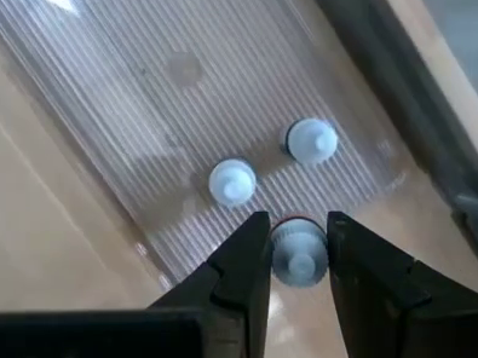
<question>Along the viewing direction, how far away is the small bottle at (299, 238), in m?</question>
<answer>Estimated at 0.101 meters.</answer>
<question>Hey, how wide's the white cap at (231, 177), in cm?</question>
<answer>Maybe 2.2 centimeters.</answer>
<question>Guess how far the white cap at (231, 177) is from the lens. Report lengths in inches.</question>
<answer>7.0 inches from the camera.</answer>
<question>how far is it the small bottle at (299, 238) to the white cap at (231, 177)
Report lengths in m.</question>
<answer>I get 0.081 meters.</answer>
